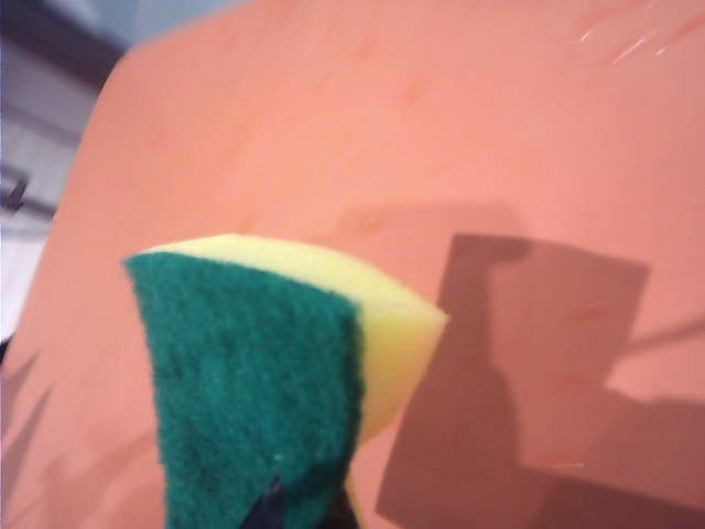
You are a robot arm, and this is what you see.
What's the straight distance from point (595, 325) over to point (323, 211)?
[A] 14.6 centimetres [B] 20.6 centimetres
A
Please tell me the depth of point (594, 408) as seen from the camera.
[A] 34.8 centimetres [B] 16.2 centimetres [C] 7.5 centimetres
B
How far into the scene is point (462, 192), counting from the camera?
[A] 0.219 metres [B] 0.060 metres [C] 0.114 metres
A
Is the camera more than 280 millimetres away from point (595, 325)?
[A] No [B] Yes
A
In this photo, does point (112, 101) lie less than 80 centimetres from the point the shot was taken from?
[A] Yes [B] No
A
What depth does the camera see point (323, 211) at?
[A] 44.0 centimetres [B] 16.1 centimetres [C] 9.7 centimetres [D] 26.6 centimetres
D
